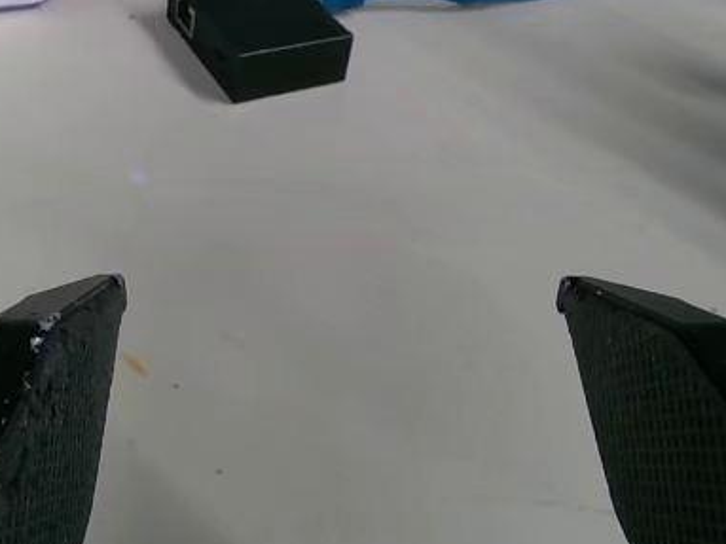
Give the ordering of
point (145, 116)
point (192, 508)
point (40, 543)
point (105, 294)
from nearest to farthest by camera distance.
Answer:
point (40, 543), point (105, 294), point (192, 508), point (145, 116)

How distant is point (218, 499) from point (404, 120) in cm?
14.2

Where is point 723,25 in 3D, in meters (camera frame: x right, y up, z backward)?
(0.153, 0.106, -0.331)

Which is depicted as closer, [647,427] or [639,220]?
[647,427]

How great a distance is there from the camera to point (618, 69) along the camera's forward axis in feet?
0.941

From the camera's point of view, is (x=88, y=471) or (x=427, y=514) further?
(x=427, y=514)

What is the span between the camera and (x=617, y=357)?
9.4 centimetres

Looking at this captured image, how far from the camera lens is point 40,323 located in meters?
0.073

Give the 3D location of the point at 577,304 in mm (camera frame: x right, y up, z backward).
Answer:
(29, -4, -107)

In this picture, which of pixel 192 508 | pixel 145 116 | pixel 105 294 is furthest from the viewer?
pixel 145 116

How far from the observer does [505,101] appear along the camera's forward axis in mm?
257

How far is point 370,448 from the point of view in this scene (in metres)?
0.149

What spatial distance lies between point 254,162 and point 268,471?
9.8cm

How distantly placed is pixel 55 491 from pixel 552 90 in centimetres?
23.5

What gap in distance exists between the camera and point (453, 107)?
0.821ft

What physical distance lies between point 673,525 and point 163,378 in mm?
103

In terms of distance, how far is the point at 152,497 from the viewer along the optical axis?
13.3 centimetres

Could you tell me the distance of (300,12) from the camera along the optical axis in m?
0.243

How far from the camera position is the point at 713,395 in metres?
0.073

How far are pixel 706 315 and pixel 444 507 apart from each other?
0.071m

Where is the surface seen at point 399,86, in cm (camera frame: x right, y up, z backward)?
(1.2, 6.3, -25.2)

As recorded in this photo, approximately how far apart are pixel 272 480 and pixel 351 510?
0.016 m
